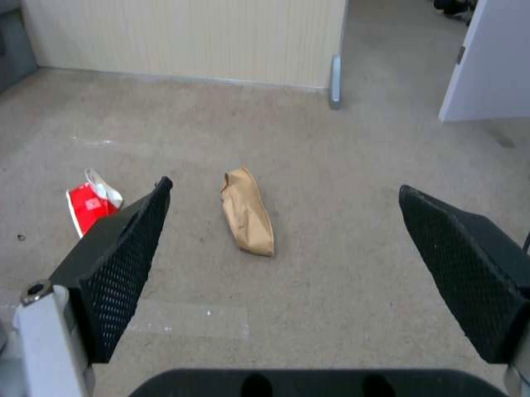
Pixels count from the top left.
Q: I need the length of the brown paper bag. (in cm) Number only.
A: 18.5
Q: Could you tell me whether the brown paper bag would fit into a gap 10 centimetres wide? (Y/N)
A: Y
